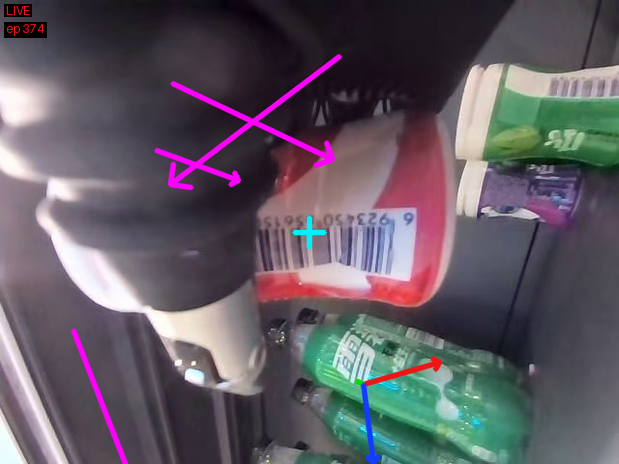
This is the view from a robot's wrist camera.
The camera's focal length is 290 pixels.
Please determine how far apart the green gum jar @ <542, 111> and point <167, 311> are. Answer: about 26.5 centimetres
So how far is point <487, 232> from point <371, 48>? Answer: about 31.1 centimetres
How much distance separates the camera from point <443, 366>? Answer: about 24.5 centimetres
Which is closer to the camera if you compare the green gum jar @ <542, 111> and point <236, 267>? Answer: point <236, 267>
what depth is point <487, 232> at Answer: about 31.1 centimetres
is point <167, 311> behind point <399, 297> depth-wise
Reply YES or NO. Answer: NO
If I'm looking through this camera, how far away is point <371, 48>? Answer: about 6.1 centimetres
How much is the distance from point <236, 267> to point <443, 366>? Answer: about 24.4 centimetres
